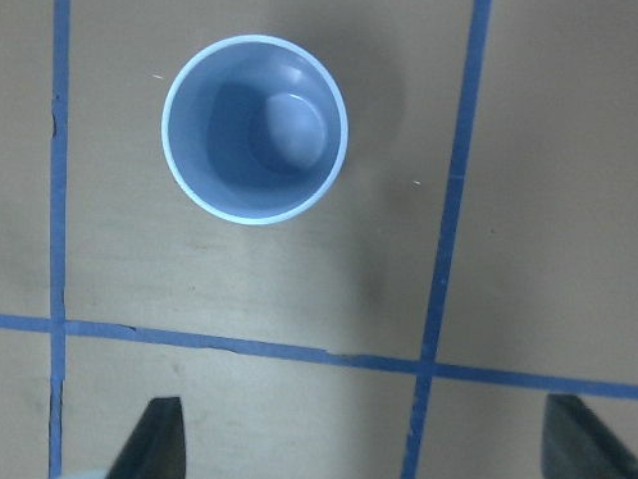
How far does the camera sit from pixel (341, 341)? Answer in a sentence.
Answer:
Relative to the camera, pixel (341, 341) sits at a depth of 37 cm.
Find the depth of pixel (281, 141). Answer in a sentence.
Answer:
The z-distance from the camera to pixel (281, 141) is 35 cm.
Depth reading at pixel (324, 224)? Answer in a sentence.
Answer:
Looking through the camera, pixel (324, 224) is about 36 cm away.
